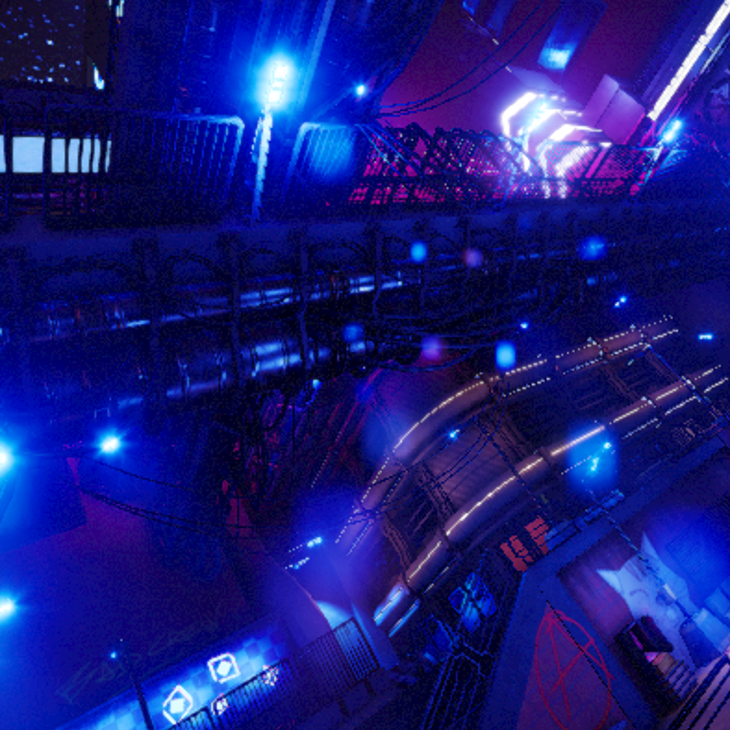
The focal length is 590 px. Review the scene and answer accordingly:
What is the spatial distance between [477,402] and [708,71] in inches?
1198

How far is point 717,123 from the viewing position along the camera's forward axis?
3788cm

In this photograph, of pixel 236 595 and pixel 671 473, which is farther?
pixel 236 595

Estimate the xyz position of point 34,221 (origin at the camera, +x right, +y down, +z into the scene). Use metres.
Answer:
(-5.28, -2.42, 10.41)

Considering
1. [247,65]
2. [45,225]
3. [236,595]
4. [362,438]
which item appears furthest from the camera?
[362,438]

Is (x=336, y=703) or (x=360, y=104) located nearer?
(x=360, y=104)

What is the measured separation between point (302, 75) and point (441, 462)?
20650 mm

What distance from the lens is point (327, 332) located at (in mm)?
13986

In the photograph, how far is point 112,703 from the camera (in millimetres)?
23987

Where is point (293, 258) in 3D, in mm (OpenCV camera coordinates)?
(-1507, -2445, 13493)

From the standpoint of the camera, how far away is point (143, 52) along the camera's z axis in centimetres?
1468

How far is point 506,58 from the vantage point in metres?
66.0

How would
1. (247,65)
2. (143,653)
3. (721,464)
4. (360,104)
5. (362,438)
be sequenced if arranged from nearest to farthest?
(360,104) → (247,65) → (721,464) → (143,653) → (362,438)

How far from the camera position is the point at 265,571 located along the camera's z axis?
29.7 metres

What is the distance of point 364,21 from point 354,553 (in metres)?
29.8

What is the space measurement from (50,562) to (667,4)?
56638 mm

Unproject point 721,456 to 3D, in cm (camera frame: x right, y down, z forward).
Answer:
(1500, 385, 2344)

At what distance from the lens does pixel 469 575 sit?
2908 cm

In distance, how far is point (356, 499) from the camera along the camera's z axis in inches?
1319

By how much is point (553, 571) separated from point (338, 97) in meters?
13.9

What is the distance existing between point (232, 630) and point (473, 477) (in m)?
11.9

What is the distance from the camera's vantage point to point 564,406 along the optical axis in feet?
103

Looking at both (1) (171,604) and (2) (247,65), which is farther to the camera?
(1) (171,604)
